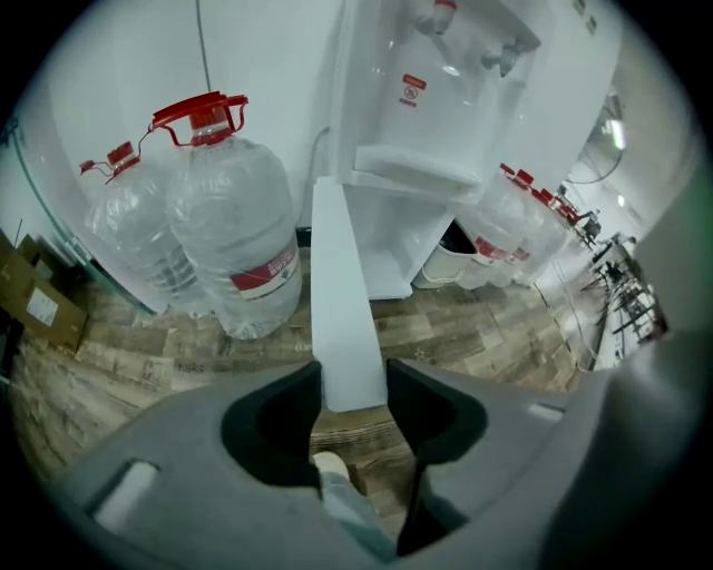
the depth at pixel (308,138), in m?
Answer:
approximately 0.355 metres
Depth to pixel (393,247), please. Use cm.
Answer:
approximately 59.1 centimetres
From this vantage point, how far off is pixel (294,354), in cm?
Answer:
approximately 43.8 centimetres
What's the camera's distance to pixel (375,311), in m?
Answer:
approximately 0.563 metres
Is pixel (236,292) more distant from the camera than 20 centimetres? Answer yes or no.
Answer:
yes
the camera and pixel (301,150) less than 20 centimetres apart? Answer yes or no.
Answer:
no
